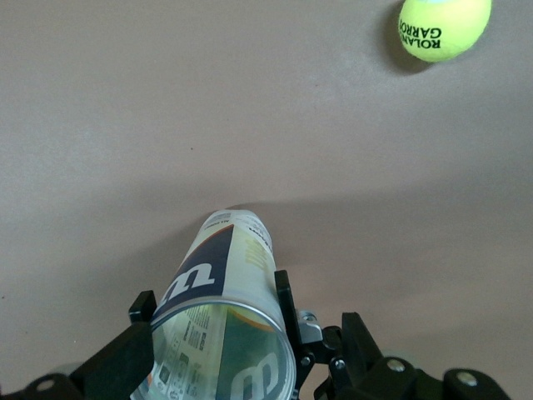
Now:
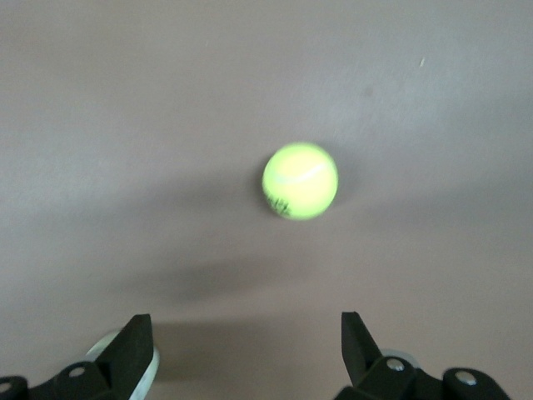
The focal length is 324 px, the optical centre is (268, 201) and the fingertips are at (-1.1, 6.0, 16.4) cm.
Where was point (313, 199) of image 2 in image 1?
[472, 24]
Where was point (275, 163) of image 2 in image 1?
out of view
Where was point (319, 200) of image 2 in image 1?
[477, 22]
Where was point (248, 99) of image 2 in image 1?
out of view
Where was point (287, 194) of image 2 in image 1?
[444, 19]
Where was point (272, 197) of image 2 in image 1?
[419, 30]
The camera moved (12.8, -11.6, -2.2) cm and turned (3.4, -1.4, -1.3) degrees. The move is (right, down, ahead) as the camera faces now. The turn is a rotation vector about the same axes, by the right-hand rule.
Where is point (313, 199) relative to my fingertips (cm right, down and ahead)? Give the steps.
In image 1: (472, 24)
Lens distortion: small
With the camera's turn undone = (472, 24) rotated by (-3.4, 1.4, 1.3) degrees = (481, 50)
Disparity in x = 481 - 313 = 168 px
Pixels from centre = 481 - 268 = 213 px
Depth = (focal length * move right - pixels from centre * move ahead) / disparity = (324 * 12.8 - 213 * (-2.2)) / 168 = (4147.2 - (-468.6)) / 168 = 4615.8 / 168 = 27.5 cm
Right of the camera = (x - centre x) * depth / focal length = (313 - 268) * 27.5 / 324 = 3.8 cm
Down from the camera = (y - centre y) * depth / focal length = (199 - 201) * 27.5 / 324 = -0.2 cm
From the fingertips = (right, down, depth) - fingertips = (3.8, -0.2, 27.5) - (-1.1, 6.0, 16.4) = (4.9, -6.2, 11.1) cm
Would closing now pinch that exact spot? no
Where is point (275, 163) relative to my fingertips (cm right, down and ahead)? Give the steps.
In image 1: out of view, so can't triangulate
Depth: about 28.4 cm
Right of the camera = (x - centre x) * depth / focal length = (275 - 268) * 28.4 / 324 = 0.6 cm
Down from the camera = (y - centre y) * depth / focal length = (163 - 201) * 28.4 / 324 = -3.3 cm
From the fingertips = (right, down, depth) - fingertips = (0.6, -3.3, 28.4) - (-1.1, 6.0, 16.4) = (1.7, -9.3, 12.0) cm
Would closing now pinch that exact spot? no
